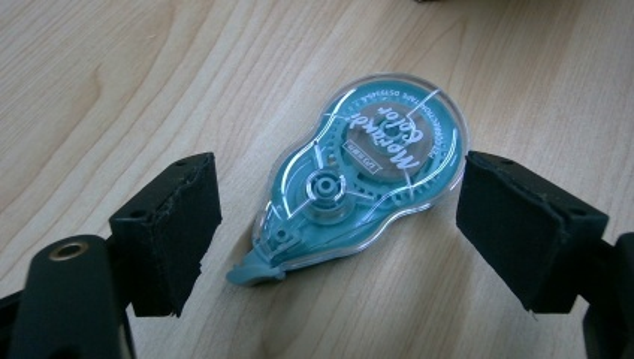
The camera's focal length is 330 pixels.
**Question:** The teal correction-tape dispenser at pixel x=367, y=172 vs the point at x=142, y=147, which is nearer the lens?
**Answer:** teal correction-tape dispenser at pixel x=367, y=172

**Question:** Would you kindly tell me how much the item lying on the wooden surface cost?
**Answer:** I'm afraid I can't tell its price from the photo.

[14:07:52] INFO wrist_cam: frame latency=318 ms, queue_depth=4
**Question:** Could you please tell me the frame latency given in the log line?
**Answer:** 318 ms

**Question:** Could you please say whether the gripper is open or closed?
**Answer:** It is open.

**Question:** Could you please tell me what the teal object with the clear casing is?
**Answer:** It is a correction tape dispenser.

